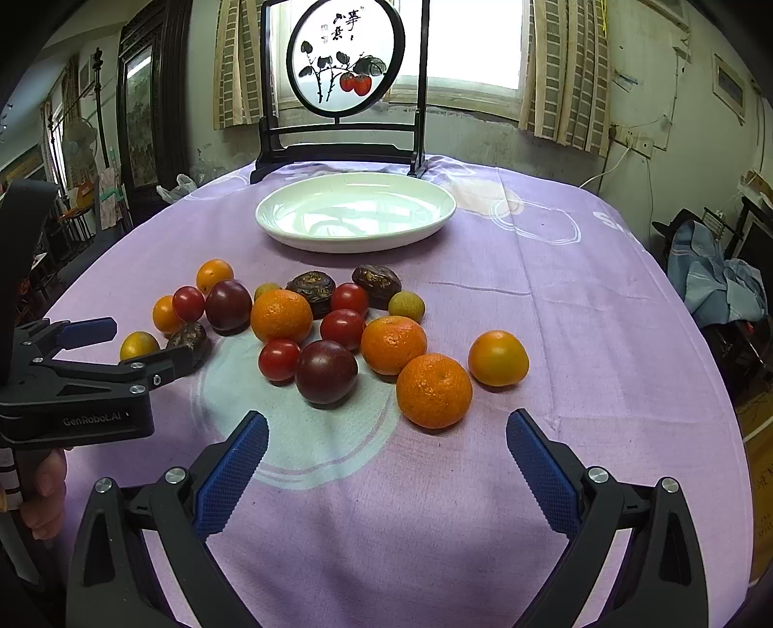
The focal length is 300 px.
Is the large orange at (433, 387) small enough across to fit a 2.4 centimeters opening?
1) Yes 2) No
2) No
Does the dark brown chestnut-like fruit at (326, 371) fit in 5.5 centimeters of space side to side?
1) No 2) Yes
2) Yes
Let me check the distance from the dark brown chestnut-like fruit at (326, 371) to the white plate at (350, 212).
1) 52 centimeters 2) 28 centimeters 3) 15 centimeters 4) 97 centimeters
2) 28 centimeters
